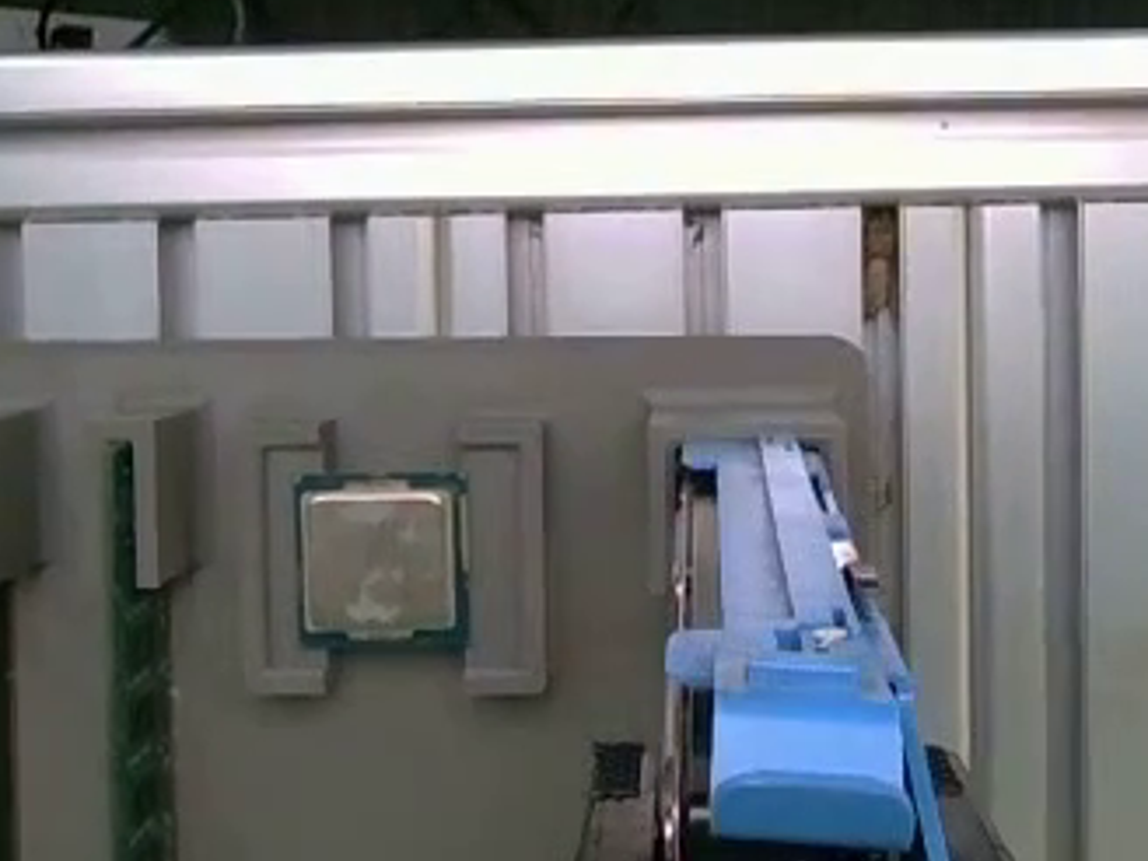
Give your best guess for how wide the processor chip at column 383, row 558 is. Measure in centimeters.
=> The processor chip at column 383, row 558: about 3.5 cm.
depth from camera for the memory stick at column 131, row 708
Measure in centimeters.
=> Approximately 28.7 cm.
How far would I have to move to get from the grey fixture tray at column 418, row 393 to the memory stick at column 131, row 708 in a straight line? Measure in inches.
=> Somewhere around 3.4 in.
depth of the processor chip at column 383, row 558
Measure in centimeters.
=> It's roughly 29.4 cm from the lens.
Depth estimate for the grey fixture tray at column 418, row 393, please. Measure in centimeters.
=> Looks like 30.4 cm.
